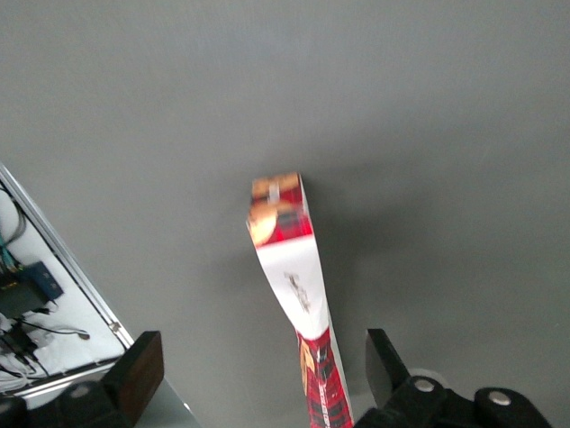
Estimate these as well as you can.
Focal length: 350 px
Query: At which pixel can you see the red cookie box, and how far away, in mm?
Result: (298, 295), 234 millimetres
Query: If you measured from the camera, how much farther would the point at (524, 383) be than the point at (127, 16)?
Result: 120 millimetres
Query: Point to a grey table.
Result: (429, 123)
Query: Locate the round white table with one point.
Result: round white table not visible
